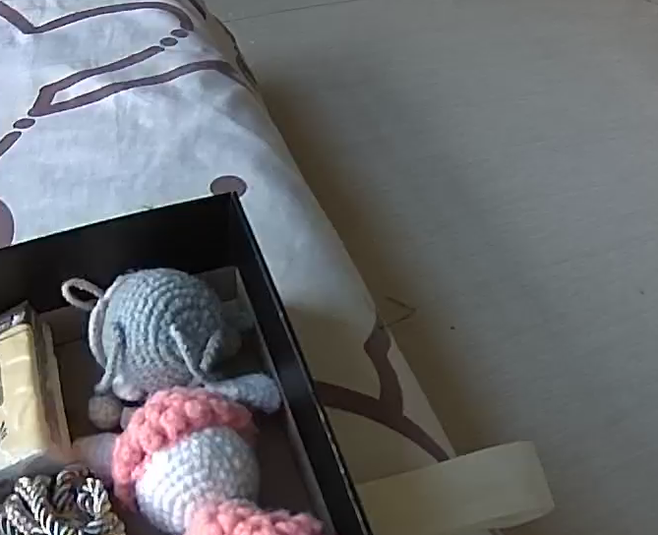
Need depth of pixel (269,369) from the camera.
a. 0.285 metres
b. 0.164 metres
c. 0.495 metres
a
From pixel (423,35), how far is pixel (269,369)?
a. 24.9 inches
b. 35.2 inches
a
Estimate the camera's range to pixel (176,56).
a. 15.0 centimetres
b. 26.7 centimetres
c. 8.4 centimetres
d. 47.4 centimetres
d
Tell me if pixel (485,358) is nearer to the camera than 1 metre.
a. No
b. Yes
b
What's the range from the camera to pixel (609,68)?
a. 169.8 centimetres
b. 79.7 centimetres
b
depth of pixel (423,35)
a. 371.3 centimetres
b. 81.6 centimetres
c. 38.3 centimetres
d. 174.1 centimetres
b
